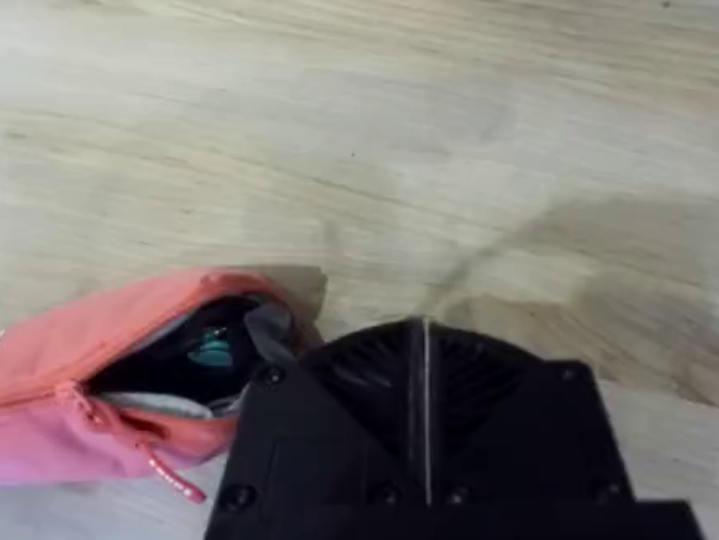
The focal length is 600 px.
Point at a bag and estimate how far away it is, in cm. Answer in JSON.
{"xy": [92, 393], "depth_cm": 24.7}
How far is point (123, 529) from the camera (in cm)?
33.4
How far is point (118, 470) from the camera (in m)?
0.26
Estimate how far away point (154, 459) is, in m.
0.24
